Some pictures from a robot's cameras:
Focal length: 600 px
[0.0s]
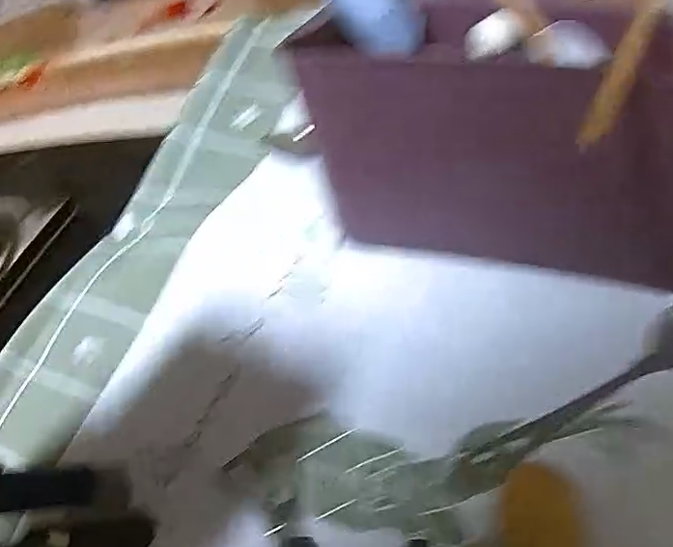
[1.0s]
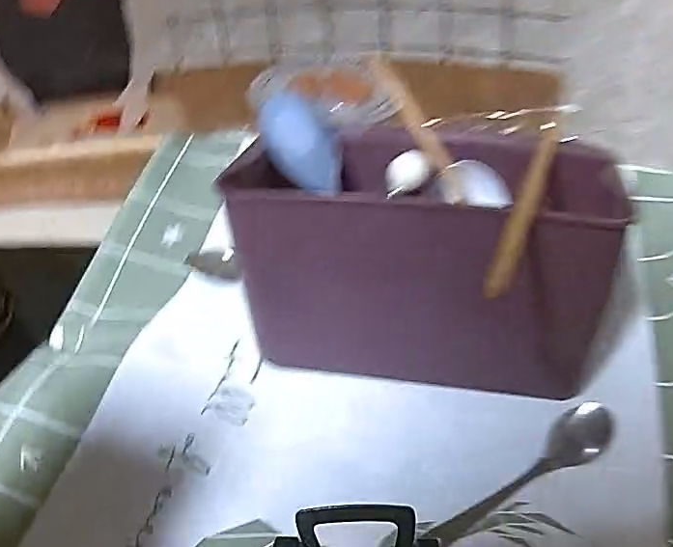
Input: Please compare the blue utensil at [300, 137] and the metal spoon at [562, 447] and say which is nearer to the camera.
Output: the metal spoon
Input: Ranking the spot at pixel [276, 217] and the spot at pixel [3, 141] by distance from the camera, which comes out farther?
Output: the spot at pixel [3, 141]
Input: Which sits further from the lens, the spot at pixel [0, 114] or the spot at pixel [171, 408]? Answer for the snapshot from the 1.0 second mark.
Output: the spot at pixel [0, 114]
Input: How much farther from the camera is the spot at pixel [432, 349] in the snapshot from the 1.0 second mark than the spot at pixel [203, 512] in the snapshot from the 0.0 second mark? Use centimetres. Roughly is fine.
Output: 7 centimeters
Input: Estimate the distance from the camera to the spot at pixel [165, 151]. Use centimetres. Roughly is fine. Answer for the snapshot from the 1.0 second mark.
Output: 45 centimeters
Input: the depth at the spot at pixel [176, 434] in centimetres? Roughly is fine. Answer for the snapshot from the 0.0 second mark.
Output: 24 centimeters
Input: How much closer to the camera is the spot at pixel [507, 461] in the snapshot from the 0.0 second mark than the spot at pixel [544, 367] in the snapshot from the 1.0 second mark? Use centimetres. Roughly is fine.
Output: 7 centimeters
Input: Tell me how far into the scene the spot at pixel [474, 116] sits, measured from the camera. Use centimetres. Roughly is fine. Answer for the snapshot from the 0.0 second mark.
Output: 22 centimeters
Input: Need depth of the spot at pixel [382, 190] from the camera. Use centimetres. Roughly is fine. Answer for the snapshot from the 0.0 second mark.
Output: 26 centimeters
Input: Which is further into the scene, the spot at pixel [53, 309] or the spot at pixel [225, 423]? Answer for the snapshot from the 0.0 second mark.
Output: the spot at pixel [53, 309]
